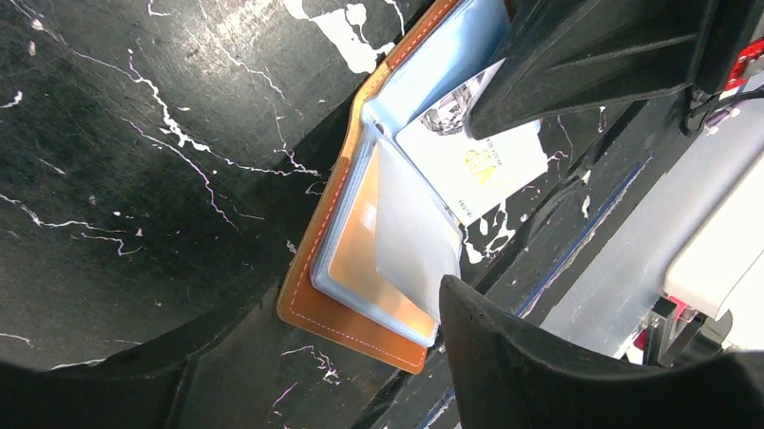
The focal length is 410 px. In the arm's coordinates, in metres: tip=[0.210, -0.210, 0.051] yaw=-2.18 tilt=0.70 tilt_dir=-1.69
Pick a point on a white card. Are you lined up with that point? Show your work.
White card: at (477, 171)
Where the gripper would land if lowered vertically: (361, 280)
Error right in the picture ~ 0.083 m
Error up in the picture ~ 0.013 m
Picture right, in the arm's axes = (cos(yaw), sin(yaw)) = (cos(-2.18), sin(-2.18)) = (-0.572, -0.820)
Picture up, in the arm's axes = (-sin(yaw), cos(yaw)) = (0.820, -0.572)
Move = error right * picture right + error up * picture up = 0.083 * (-0.572, -0.820) + 0.013 * (0.820, -0.572) = (-0.037, -0.075) m
Target = tip + move = (0.210, -0.210) + (-0.037, -0.075) = (0.173, -0.285) m
Distance to move = sqrt((-0.037)**2 + (-0.075)**2) = 0.084 m
Lined up (within 0.02 m)? 0.084 >= 0.02, so no
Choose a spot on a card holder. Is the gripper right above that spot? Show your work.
Card holder: at (415, 76)
Where the gripper would land if lowered vertically: (361, 280)
Error right in the picture ~ 0.045 m
Error up in the picture ~ 0.061 m
Picture right, in the arm's axes = (cos(yaw), sin(yaw)) = (cos(-2.18), sin(-2.18)) = (-0.572, -0.820)
Picture up, in the arm's axes = (-sin(yaw), cos(yaw)) = (0.820, -0.572)
Move = error right * picture right + error up * picture up = 0.045 * (-0.572, -0.820) + 0.061 * (0.820, -0.572) = (0.024, -0.072) m
Target = tip + move = (0.210, -0.210) + (0.024, -0.072) = (0.234, -0.282) m
Distance to move = sqrt(0.024**2 + (-0.072)**2) = 0.076 m
Lined up (within 0.02 m)? 0.076 >= 0.02, so no
